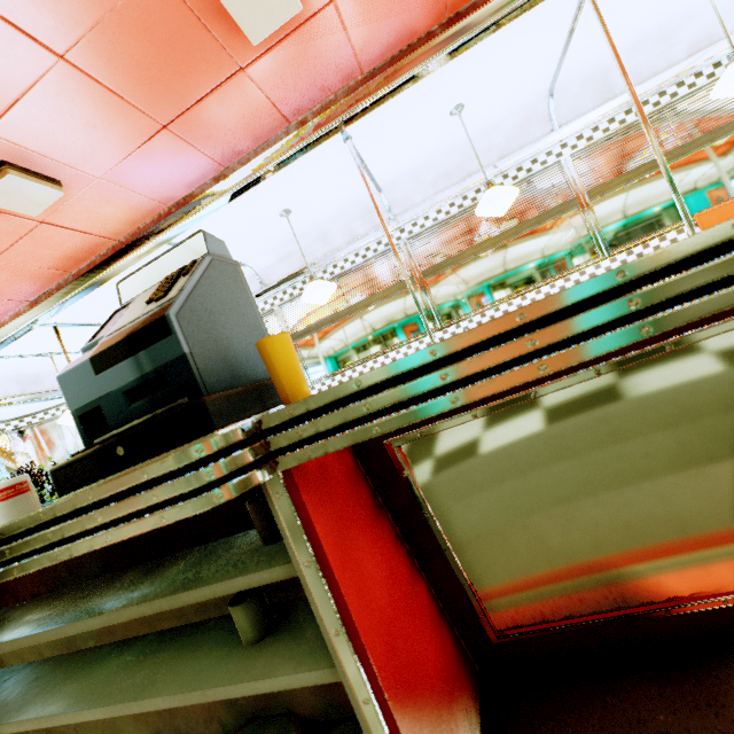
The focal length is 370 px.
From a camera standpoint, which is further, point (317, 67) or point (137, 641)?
point (317, 67)

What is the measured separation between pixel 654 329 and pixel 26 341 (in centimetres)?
607

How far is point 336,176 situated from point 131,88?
76.3 inches

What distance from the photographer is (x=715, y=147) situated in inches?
150

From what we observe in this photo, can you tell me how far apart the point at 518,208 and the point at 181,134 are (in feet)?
11.6

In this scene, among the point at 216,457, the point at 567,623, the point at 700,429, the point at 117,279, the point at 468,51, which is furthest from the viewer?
the point at 117,279

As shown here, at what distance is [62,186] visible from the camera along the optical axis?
258cm

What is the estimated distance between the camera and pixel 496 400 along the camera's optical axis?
831 millimetres

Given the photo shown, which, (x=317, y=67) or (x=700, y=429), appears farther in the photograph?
(x=317, y=67)

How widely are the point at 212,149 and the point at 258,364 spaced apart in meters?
2.71

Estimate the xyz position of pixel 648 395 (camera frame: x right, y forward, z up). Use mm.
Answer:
(605, 788, -60)

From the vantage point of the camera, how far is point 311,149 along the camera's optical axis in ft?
9.93

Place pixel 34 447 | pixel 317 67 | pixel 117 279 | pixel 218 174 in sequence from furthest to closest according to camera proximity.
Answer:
pixel 34 447 → pixel 117 279 → pixel 218 174 → pixel 317 67

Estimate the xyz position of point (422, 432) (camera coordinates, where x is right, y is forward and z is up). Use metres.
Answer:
(0.13, 0.88, -0.16)

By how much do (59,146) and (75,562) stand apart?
8.26 feet

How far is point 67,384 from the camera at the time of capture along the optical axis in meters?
0.84

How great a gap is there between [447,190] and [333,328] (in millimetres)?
2251

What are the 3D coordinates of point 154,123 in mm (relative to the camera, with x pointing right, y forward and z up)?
(-1423, 2455, 1630)

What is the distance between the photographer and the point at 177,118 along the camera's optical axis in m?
2.48

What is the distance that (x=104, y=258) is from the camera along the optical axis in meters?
3.58

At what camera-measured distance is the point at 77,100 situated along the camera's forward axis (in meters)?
2.10

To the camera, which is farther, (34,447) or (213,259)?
(34,447)

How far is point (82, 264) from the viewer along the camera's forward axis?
3641 mm
